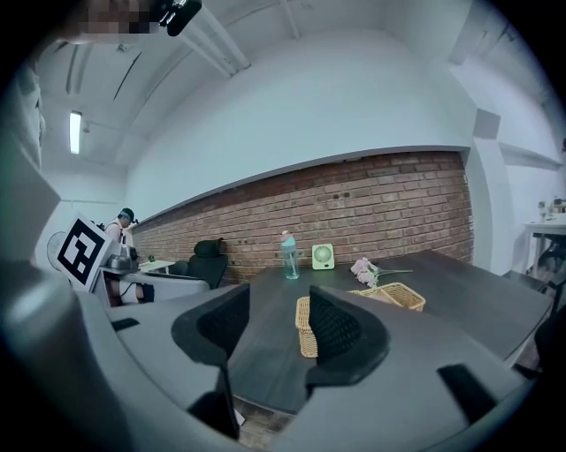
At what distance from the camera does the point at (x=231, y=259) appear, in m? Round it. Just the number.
1.14
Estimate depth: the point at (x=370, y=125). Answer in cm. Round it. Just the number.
62
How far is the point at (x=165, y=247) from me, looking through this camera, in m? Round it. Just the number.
1.58
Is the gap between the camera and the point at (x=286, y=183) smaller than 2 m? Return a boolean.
true
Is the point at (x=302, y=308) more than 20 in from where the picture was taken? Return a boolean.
false
